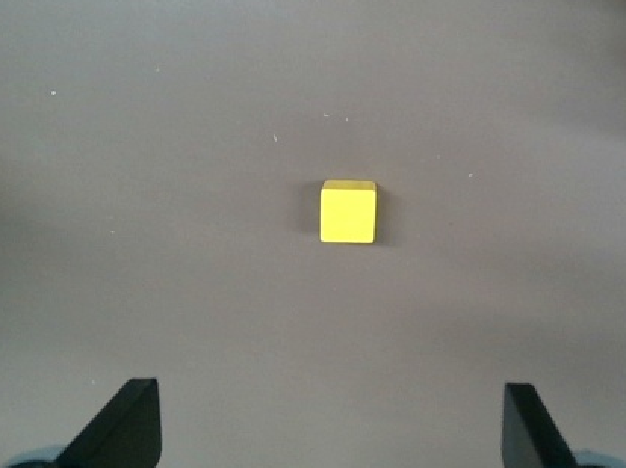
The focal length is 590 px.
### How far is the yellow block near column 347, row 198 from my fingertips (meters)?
0.37

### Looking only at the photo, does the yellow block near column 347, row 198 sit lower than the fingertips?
no

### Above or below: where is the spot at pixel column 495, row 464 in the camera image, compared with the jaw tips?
below

